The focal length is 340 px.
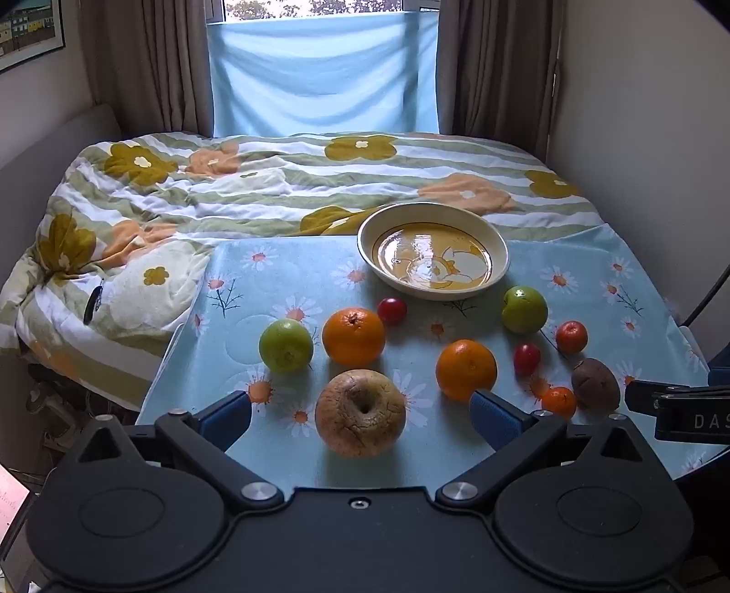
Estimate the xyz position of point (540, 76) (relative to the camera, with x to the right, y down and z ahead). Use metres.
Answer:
(0.822, -1.090, 1.089)

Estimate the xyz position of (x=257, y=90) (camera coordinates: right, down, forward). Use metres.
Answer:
(-0.503, -1.115, 1.352)

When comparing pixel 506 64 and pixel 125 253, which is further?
pixel 506 64

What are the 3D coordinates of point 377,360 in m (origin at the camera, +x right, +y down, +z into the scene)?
(0.018, 0.045, 0.345)

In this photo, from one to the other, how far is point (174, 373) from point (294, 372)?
126 millimetres

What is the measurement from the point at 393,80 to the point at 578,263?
55.15 inches

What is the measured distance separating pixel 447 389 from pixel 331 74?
5.274 ft

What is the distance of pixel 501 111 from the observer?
1279mm

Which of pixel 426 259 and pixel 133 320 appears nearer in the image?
pixel 426 259

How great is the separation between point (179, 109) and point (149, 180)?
57.7cm

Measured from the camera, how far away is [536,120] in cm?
125.6

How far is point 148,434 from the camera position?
84 mm

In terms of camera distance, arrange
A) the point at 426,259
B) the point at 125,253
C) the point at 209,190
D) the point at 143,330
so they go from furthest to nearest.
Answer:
the point at 209,190, the point at 125,253, the point at 143,330, the point at 426,259

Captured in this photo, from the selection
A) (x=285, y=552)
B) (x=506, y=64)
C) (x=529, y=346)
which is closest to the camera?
(x=285, y=552)

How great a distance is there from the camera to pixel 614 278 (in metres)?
0.427

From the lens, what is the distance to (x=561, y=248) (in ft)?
1.553

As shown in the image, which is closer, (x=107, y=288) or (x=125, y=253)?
(x=107, y=288)

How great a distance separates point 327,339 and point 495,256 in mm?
262

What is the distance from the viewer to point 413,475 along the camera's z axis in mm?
264

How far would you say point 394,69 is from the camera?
130.7 cm

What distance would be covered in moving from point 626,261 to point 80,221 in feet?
4.576

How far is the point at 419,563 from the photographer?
0.044 meters

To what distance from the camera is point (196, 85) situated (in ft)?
3.955
